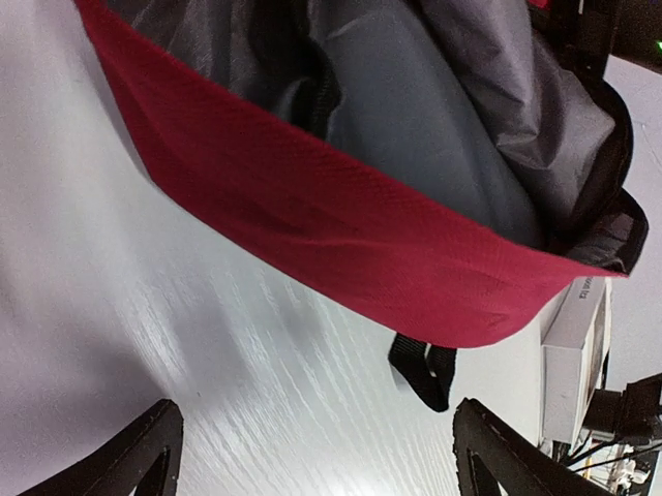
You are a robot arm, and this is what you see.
How far back from the lens is point (321, 466) (m)? No need to be exact.
Answer:
0.13 m.
Tell me how far into the scene point (31, 110) sits, measured from the camera. [m] No need to be exact.
Answer:
0.07 m.
Depth to point (372, 416), please. [m] No need to be exact.
Answer:
0.15 m.
Tell me the distance from the viewpoint to point (290, 37). [m] No need to be exact.
Answer:
0.10 m.
Where along the depth axis is point (133, 447), counting from the camera (m)? No need to be exact.
Answer:
0.06 m.
Checking: how far is point (487, 188) from my camera right now (m)? No need to be exact.
Answer:
0.17 m.
How far is point (372, 416) located from point (133, 447) (m)? No need to be exact.
Answer:
0.11 m.
